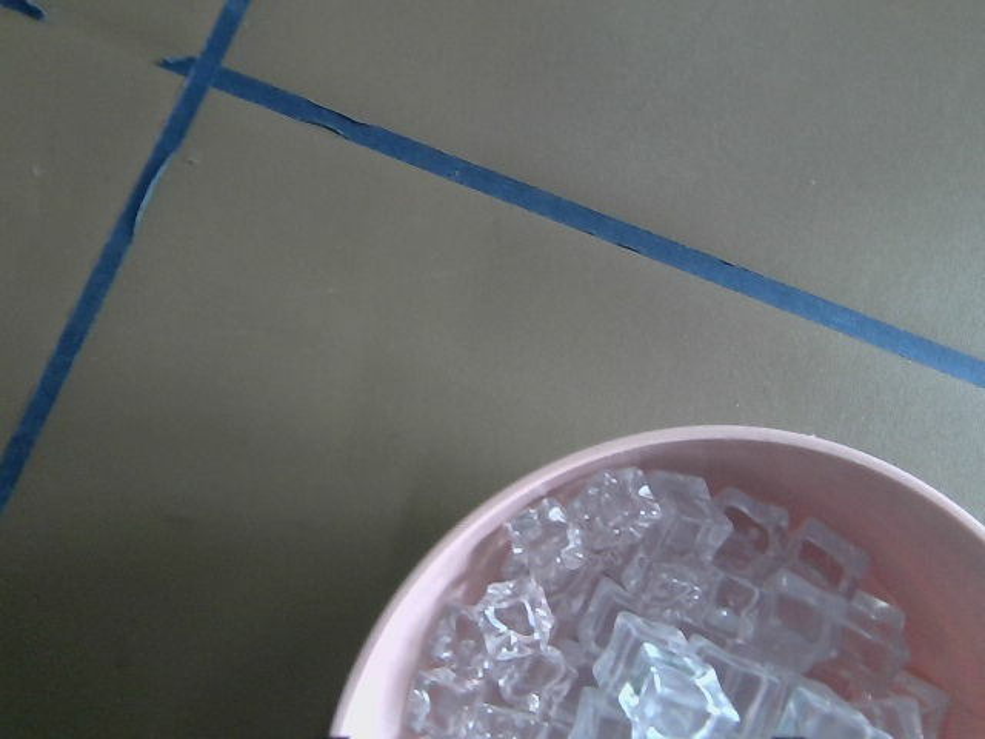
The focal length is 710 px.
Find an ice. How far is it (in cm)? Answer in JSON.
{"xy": [822, 555], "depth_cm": 23.1}
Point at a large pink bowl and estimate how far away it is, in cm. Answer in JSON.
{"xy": [925, 545], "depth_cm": 20.4}
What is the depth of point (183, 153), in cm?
29.4
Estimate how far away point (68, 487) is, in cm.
28.1
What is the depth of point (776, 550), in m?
0.230
